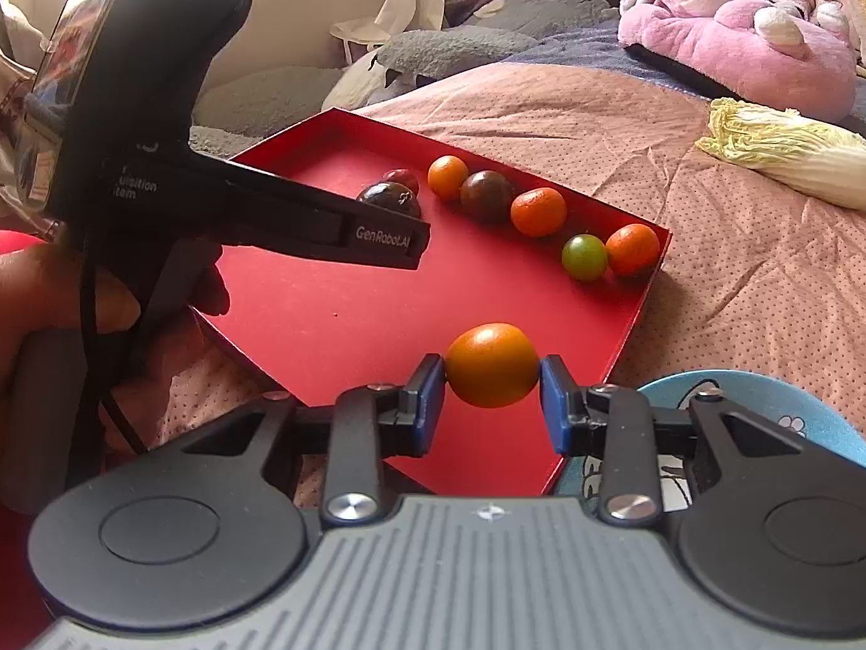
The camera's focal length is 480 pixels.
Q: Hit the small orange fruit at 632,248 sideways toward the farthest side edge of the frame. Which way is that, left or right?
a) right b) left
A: b
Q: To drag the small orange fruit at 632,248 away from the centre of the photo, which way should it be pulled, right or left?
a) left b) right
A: b
